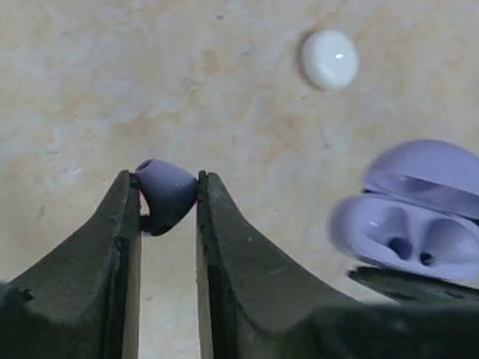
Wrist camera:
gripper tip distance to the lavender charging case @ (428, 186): 79 mm
